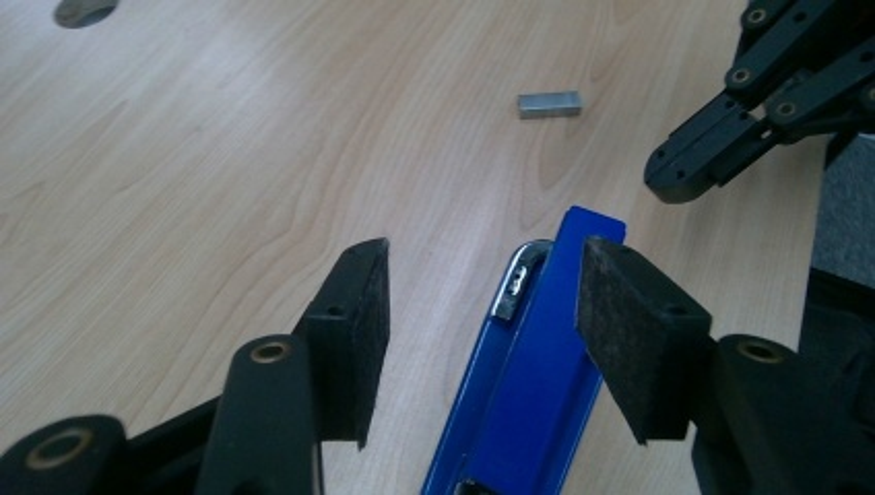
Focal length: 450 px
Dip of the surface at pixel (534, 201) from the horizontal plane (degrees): 0 deg
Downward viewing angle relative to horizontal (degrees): 64 deg
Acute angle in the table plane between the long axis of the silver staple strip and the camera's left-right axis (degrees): 6 deg
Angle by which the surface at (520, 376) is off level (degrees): 16 deg
